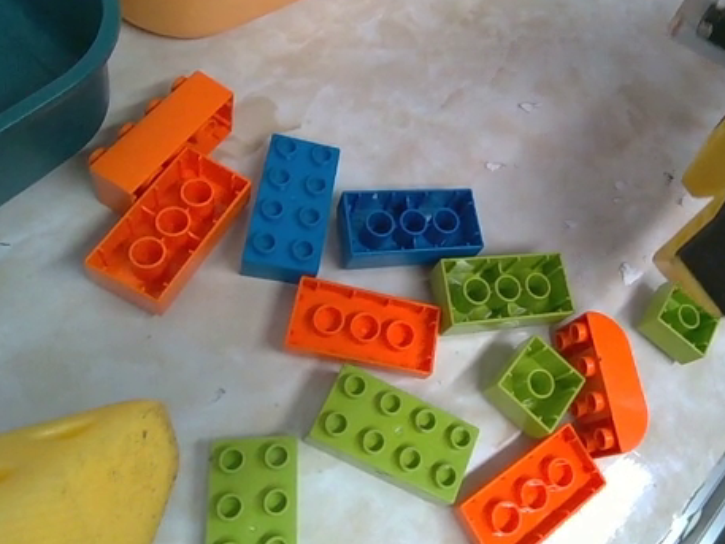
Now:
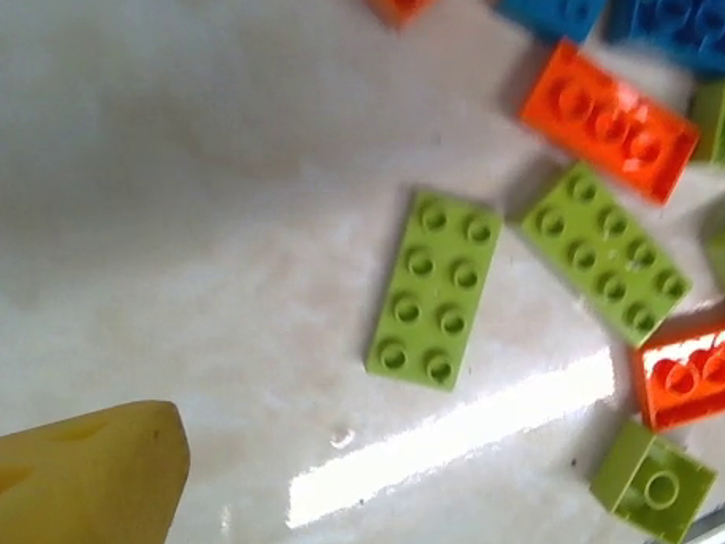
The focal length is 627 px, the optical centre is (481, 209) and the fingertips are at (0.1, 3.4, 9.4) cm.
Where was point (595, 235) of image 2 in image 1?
[378, 419]
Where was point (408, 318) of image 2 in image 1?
out of view
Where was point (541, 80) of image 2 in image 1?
[294, 312]
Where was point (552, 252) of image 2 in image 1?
[347, 448]
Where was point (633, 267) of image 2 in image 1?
[420, 433]
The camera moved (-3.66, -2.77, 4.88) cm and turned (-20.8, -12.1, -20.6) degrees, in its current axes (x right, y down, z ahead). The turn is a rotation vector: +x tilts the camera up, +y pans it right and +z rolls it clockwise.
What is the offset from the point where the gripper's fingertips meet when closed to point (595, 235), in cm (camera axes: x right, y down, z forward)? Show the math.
Same point in image 1: (378, 419)
Lens distortion: small
With the camera's turn undone = (378, 419) rotated by (20.8, 12.1, 20.6) degrees = (488, 163)
Parallax in x = 488 - 595 = -107 px
Pixels from centre = 488 - 481 = 7 px
Depth = (focal length * move right - pixels from centre * move ahead) / parallax = (627 * (-3.66) - 7 * 4.88) / (-107) = (-2294.82 - 34.16) / (-107) = -2328.98 / (-107) = 21.8 cm
Right of the camera = (x - centre x) * depth / focal length = (595 - 481) * 21.8 / 627 = 4.0 cm
Down from the camera = (y - centre y) * depth / focal length = (235 - 209) * 21.8 / 627 = 0.9 cm
Offset = (right, down, depth) - fingertips = (4.0, 0.9, 21.8) - (0.1, 3.4, 9.4) = (3.9, -2.5, 12.4) cm
Would the fingertips close on that exact spot? no
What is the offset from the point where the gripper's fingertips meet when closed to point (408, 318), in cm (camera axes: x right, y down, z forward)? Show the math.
Same point in image 1: out of view, so can't triangulate
Estimated depth ~ 21.0 cm
Right of the camera = (x - centre x) * depth / focal length = (408 - 481) * 21.0 / 627 = -2.4 cm
Down from the camera = (y - centre y) * depth / focal length = (318 - 209) * 21.0 / 627 = 3.7 cm
Offset = (right, down, depth) - fingertips = (-2.4, 3.7, 21.0) - (0.1, 3.4, 9.4) = (-2.5, 0.3, 11.6) cm
Would the fingertips close on that exact spot? no
